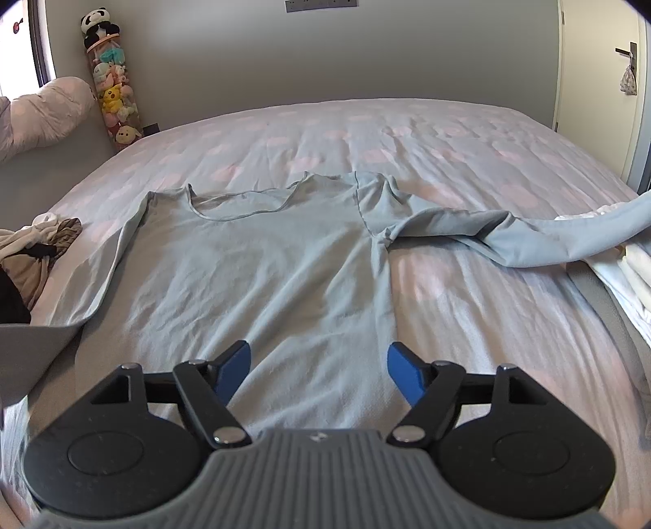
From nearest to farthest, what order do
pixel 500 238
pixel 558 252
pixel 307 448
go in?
pixel 307 448, pixel 558 252, pixel 500 238

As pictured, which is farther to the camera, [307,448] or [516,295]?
[516,295]

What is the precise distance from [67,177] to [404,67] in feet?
7.418

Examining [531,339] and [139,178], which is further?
[139,178]

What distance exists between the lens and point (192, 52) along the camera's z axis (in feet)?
4.886

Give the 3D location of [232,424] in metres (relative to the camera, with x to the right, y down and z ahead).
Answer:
(-0.019, 0.034, 0.060)

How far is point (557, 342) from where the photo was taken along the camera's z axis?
0.219 m

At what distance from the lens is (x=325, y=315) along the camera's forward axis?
0.276m

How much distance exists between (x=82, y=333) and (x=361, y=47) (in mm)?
1957

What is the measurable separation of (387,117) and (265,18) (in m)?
1.363

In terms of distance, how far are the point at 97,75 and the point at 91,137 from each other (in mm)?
460

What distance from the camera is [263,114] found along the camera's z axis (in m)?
0.990

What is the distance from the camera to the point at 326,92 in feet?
5.534

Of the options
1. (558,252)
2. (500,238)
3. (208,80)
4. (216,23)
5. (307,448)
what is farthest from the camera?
(208,80)

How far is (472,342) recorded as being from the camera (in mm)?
238

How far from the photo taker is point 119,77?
1.435 m

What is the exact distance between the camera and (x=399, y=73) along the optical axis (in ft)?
5.113

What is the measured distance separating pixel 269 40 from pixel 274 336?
194.1cm

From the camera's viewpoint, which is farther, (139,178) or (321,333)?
(139,178)

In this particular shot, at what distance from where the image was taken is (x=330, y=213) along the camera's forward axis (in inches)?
15.99

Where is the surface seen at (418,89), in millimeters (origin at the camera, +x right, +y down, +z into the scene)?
(633, -1171, 1618)

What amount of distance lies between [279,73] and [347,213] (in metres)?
1.716

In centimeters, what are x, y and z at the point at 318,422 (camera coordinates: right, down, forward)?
(0.0, 10.9, 20.1)
